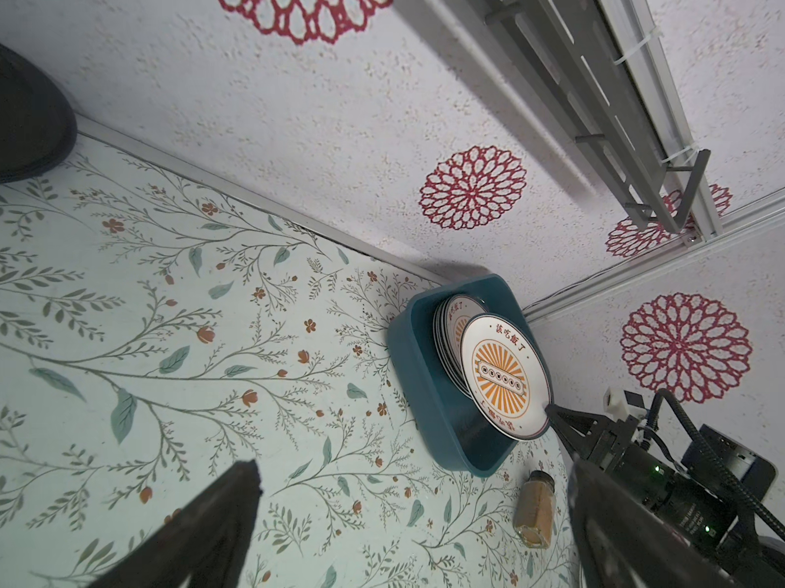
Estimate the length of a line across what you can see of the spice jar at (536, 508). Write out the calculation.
Actual span ≈ 5.9 cm
Edge pixels: (516, 507), (553, 510)
Span in the image = √((553 - 516)² + (510 - 507)²) = 37 px
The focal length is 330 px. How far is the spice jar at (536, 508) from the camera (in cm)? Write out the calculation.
Depth = focal length × actual span / span in the image = 330 × 5.9 / 37 = 52.6 cm
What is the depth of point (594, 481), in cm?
8.2
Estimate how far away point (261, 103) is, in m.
0.372
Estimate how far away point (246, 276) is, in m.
0.389
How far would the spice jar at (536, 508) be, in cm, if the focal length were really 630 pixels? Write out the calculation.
Depth = focal length × actual span / span in the image = 630 × 5.9 / 37 = 100.5 cm
